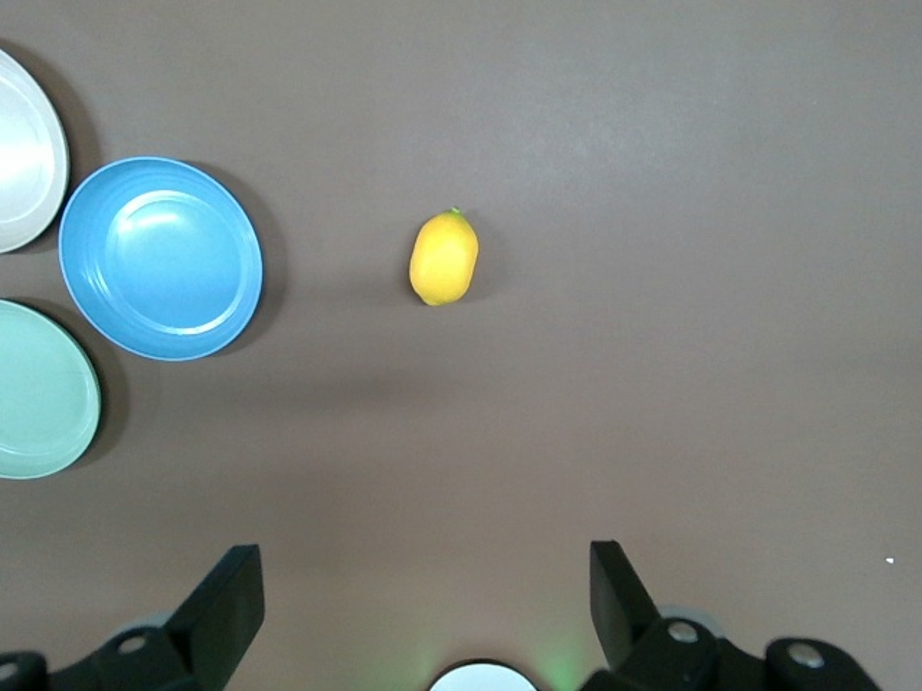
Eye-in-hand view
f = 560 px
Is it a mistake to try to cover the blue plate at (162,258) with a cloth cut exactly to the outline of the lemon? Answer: Yes.
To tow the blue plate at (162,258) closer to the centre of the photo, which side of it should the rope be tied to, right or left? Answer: Right.
